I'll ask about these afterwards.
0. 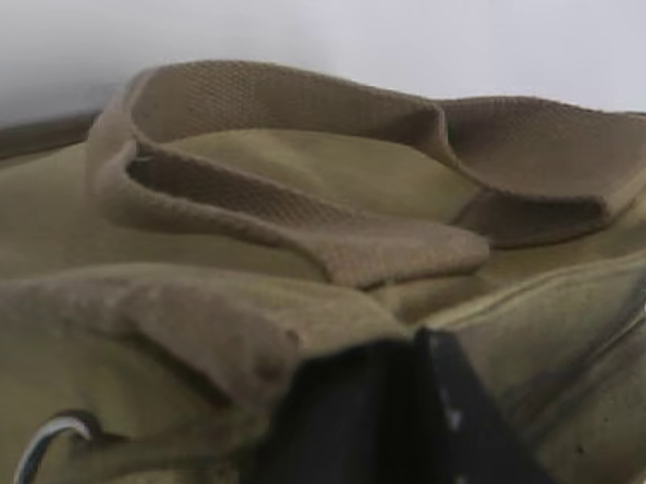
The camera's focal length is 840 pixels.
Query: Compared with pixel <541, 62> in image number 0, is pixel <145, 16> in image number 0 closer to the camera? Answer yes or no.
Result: yes
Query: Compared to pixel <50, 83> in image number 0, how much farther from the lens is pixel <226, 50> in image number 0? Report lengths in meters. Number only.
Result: 0.05
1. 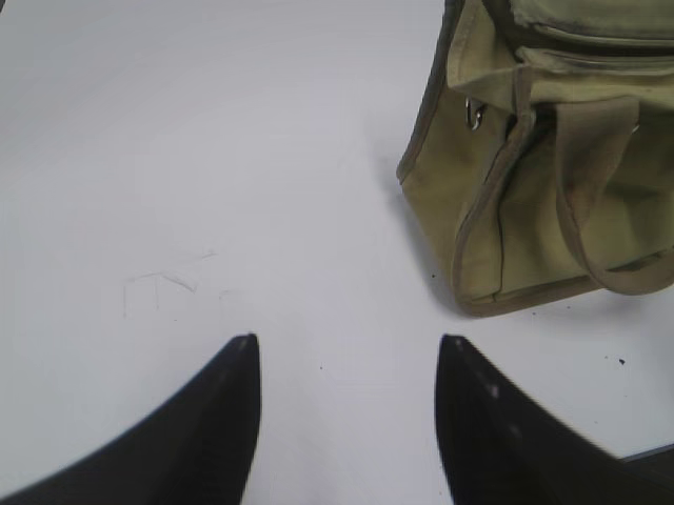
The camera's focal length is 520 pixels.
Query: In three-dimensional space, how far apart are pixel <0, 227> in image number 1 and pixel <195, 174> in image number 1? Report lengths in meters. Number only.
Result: 0.18
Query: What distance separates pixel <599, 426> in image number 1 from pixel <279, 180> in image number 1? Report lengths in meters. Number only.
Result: 0.33
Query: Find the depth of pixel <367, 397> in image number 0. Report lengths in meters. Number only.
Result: 0.10
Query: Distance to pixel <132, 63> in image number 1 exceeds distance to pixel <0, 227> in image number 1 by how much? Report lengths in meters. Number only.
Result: 0.18
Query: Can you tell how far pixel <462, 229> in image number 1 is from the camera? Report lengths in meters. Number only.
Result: 0.35
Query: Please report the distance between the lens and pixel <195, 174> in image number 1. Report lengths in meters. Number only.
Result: 0.51
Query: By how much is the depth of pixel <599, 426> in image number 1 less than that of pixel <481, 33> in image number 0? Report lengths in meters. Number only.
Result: 0.13
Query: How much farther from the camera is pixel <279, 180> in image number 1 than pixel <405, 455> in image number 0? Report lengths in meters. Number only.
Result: 0.40
